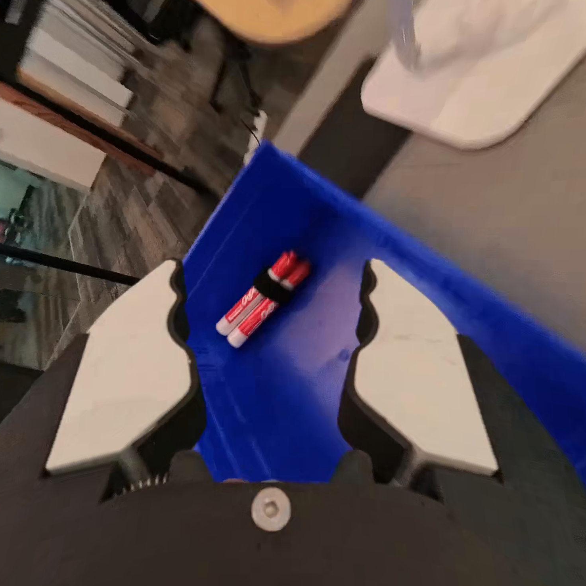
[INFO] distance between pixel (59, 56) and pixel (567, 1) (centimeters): 380
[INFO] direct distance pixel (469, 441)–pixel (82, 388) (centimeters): 8
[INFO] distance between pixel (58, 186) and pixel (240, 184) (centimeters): 535
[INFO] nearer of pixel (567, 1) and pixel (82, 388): pixel (82, 388)
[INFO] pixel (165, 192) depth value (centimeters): 220
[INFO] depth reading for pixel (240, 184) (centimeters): 28
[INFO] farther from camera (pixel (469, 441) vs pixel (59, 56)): pixel (59, 56)
